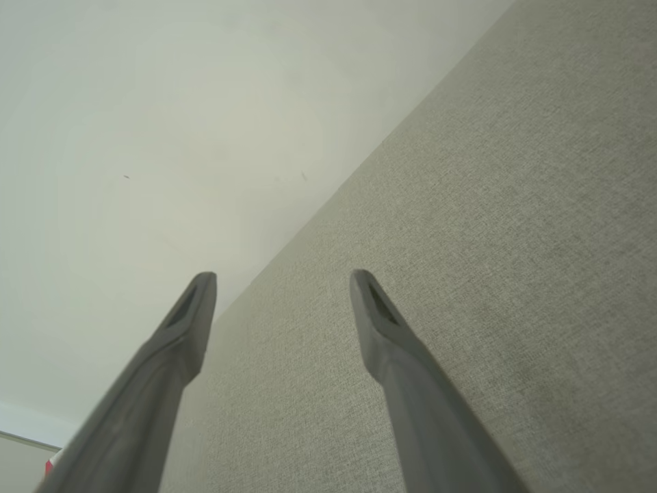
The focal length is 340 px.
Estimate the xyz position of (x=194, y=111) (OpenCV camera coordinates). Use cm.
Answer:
(-21.0, -21.2, 52.5)

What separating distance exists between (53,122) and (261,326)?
0.491m

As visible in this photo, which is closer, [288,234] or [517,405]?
[517,405]

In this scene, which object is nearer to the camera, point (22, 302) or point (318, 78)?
point (318, 78)

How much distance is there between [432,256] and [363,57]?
38.3 centimetres

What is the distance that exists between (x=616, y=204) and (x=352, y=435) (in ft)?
0.628

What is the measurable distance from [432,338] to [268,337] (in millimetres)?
203

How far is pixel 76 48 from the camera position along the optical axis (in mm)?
463

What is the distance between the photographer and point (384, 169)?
0.371m

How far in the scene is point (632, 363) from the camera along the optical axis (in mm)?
137

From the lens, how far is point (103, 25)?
0.452m

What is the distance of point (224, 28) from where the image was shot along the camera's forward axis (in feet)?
1.543

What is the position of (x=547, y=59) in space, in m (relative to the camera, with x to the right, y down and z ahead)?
(0.158, -0.135, 0.264)

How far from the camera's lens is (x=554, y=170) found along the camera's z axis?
0.680 ft

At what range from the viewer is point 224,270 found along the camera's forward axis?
0.697 metres

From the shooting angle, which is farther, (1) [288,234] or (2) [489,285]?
(1) [288,234]

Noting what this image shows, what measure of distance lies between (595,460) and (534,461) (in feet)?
0.073

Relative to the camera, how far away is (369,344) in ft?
0.291

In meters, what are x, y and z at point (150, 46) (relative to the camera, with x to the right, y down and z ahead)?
(-0.253, -0.286, 0.472)

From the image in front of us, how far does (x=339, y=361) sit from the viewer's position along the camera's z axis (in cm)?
25.3

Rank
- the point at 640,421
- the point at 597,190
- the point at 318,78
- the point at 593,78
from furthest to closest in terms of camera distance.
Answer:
the point at 318,78, the point at 593,78, the point at 597,190, the point at 640,421

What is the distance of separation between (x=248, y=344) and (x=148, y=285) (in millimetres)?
445

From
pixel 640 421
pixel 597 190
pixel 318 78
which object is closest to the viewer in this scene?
pixel 640 421
